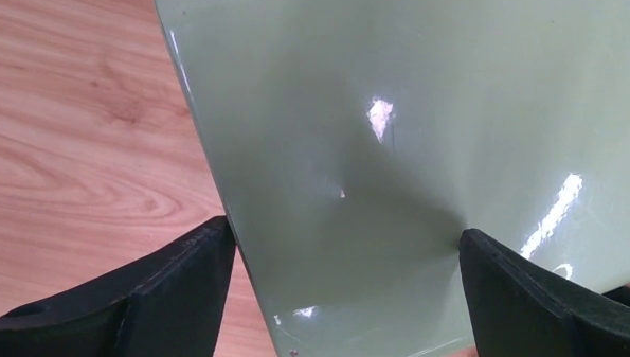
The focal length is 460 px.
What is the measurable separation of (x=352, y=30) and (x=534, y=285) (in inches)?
3.22

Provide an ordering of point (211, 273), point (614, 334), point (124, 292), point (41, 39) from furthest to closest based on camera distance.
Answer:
point (41, 39), point (211, 273), point (124, 292), point (614, 334)

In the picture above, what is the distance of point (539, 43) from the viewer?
0.450 ft

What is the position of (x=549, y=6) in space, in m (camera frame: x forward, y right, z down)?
(0.135, 0.073, -0.053)

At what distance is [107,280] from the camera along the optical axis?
0.10m

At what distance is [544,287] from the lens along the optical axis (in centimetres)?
8.9

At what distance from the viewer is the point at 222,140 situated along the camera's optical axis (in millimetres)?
129

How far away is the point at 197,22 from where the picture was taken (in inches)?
4.79

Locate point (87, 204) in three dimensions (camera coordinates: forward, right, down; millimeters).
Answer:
(314, -150, 18)

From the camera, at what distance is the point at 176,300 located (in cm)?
10.2

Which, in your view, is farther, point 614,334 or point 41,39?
point 41,39

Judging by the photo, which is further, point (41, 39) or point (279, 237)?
point (41, 39)

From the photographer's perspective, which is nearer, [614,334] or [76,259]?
[614,334]

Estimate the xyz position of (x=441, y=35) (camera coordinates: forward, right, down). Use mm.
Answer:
(132, 37, -42)

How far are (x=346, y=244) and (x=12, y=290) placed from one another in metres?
0.28

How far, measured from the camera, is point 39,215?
0.31 metres

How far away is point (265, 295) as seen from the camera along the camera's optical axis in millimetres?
140

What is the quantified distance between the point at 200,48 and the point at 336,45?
3.7 centimetres

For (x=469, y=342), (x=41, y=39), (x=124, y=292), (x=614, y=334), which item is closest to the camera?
(x=614, y=334)

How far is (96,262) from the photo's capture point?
319 millimetres

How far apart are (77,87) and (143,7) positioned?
0.220 feet

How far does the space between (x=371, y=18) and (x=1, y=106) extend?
0.909 ft

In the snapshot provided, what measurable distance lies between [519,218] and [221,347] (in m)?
0.25
